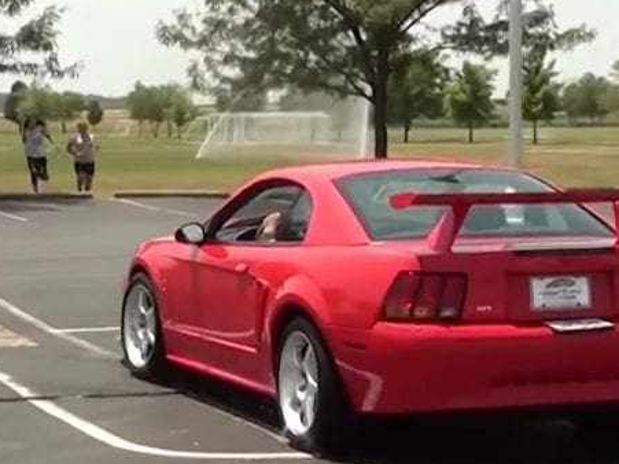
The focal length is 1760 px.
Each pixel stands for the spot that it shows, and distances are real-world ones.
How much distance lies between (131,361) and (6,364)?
0.92 m

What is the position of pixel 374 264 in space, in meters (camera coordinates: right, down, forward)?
(0.28, 0.14, 7.66)

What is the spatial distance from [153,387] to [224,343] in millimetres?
1062

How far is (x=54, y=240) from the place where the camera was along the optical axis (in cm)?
2151

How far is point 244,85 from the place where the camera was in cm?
3636

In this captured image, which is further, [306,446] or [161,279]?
[161,279]

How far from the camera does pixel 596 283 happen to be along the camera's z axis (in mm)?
7735

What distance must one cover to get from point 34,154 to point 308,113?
22680 mm

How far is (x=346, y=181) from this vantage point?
8.55m

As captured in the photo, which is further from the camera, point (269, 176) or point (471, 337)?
point (269, 176)

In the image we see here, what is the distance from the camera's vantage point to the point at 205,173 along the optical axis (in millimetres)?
45107

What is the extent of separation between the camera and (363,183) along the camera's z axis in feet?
28.1

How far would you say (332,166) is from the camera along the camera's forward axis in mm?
8904

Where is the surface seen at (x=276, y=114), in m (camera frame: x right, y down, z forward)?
(-1.03, -3.67, 54.93)

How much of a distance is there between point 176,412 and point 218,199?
22.9 meters

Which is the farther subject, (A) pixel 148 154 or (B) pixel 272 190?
(A) pixel 148 154

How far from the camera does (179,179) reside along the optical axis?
40.8 meters

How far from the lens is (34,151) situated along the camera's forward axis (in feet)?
109

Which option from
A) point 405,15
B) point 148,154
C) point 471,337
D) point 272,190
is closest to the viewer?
point 471,337

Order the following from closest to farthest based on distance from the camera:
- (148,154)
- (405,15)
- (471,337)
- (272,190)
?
1. (471,337)
2. (272,190)
3. (405,15)
4. (148,154)

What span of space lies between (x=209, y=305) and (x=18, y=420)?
117 cm

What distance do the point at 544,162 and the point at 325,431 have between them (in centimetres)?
4860

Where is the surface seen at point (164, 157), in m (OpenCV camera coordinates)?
(-5.08, -2.61, 61.21)
